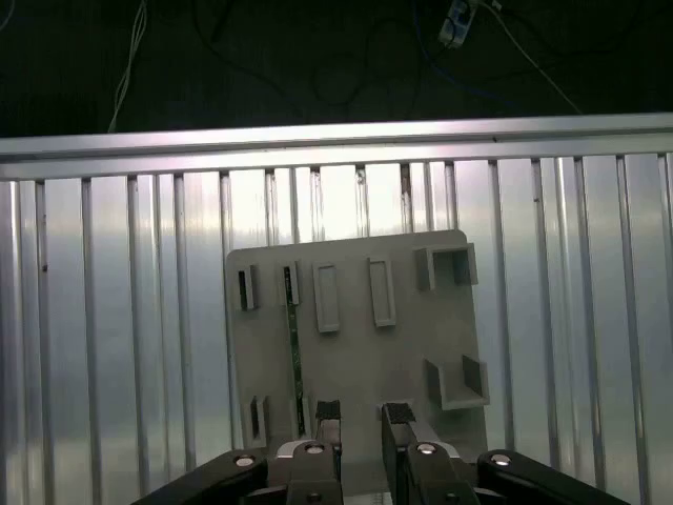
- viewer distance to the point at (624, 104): 122.4 cm
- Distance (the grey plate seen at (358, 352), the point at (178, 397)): 15.8 cm
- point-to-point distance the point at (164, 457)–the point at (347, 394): 16.5 cm
